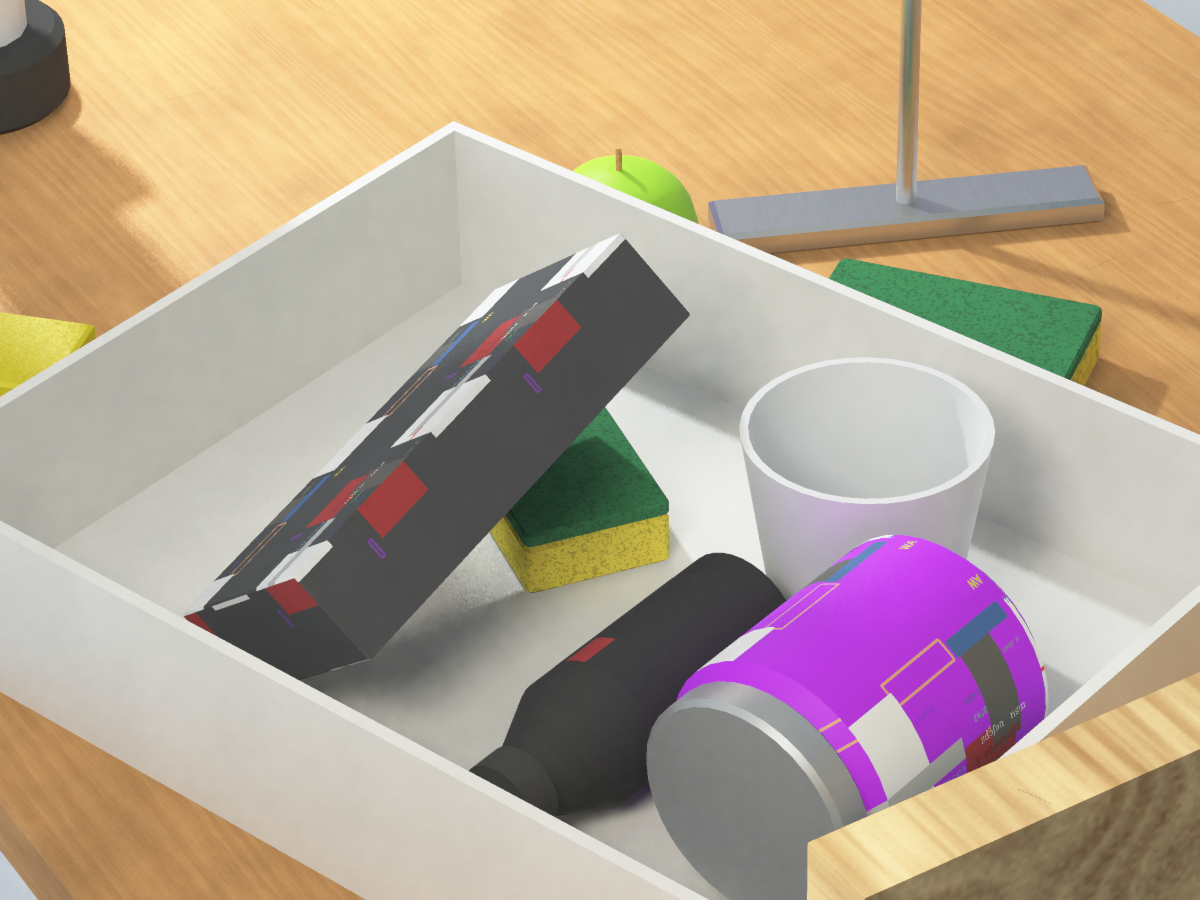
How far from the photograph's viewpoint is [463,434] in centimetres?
134.4

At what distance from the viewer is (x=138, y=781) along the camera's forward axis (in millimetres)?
1364

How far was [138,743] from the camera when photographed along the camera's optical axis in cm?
136.0

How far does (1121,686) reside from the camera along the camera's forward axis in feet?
4.222

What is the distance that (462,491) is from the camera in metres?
1.340

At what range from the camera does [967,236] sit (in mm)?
1636

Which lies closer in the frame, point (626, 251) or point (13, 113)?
point (626, 251)

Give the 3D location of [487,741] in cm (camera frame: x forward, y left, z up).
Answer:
(137.3, 3.9, -10.0)

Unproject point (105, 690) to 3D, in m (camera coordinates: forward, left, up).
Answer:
(1.358, 0.169, -0.082)

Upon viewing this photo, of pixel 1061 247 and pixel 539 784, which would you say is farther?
pixel 1061 247

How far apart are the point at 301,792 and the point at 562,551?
0.169 m

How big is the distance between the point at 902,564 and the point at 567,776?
130 millimetres

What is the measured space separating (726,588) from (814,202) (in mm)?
319

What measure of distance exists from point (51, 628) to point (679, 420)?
283 millimetres

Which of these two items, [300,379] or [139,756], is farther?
[300,379]

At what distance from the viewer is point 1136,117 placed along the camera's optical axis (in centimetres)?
171.0

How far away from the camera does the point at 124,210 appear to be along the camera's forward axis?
166.6 centimetres
